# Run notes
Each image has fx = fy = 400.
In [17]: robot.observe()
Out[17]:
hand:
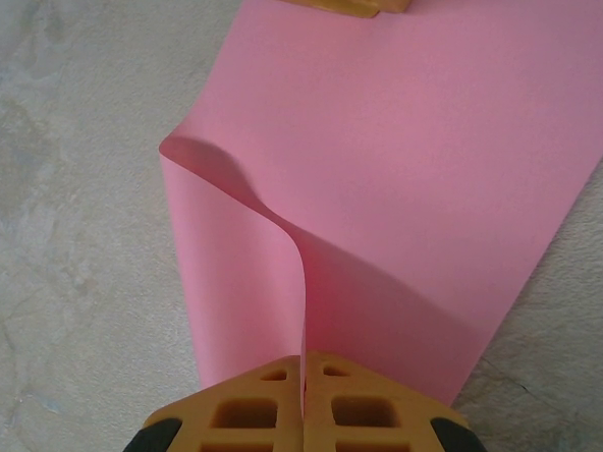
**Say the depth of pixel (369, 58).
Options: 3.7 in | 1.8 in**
3.7 in

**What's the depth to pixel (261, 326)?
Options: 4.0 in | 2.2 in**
4.0 in

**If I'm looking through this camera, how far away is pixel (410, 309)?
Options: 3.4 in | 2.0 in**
3.4 in

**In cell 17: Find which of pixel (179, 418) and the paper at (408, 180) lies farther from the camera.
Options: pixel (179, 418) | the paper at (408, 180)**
the paper at (408, 180)

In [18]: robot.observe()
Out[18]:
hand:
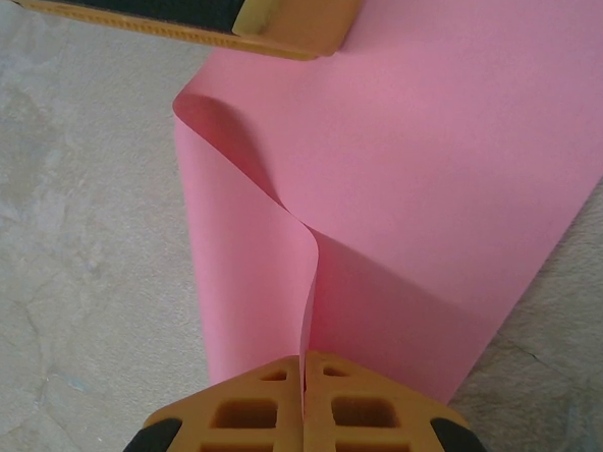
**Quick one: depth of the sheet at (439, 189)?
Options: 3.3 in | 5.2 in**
3.3 in

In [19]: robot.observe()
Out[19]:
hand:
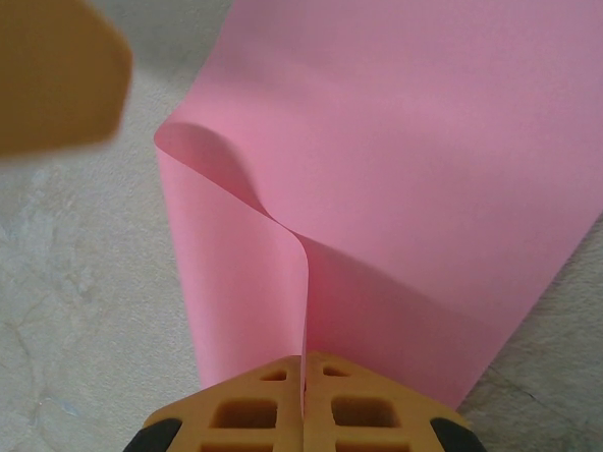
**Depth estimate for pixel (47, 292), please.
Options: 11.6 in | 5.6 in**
5.6 in

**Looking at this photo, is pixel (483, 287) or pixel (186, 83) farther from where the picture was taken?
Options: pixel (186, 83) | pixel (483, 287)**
pixel (186, 83)

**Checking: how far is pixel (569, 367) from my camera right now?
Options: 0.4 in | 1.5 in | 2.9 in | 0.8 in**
2.9 in

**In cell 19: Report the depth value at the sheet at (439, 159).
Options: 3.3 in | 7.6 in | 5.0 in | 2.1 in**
3.3 in

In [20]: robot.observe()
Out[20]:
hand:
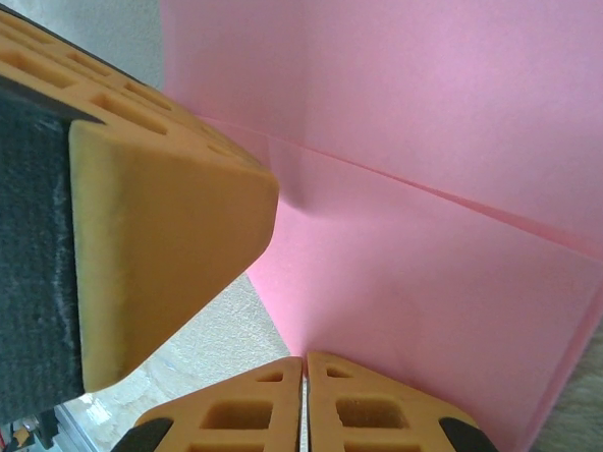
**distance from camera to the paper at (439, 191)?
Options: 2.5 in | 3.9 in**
2.5 in

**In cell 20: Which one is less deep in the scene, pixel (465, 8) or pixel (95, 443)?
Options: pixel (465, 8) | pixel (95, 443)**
pixel (465, 8)

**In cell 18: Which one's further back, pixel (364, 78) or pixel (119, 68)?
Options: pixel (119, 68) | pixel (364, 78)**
pixel (119, 68)

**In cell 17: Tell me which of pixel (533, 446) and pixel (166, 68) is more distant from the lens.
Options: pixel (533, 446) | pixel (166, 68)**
pixel (166, 68)

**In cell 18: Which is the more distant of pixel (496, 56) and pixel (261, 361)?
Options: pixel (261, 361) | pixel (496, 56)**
pixel (261, 361)

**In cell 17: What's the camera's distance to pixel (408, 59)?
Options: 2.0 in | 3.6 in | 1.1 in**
3.6 in

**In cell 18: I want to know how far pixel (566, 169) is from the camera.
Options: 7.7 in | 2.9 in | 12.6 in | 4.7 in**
2.9 in

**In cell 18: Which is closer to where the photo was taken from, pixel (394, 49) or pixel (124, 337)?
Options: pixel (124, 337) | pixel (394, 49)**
pixel (394, 49)

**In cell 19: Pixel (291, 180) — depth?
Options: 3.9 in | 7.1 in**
3.9 in

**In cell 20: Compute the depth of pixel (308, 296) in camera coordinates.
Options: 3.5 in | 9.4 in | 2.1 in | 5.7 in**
3.5 in

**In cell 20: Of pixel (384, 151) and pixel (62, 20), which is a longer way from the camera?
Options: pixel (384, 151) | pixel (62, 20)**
pixel (62, 20)

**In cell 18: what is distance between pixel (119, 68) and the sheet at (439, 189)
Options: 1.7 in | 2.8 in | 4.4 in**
4.4 in

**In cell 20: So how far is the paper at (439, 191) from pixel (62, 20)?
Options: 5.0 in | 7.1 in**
5.0 in

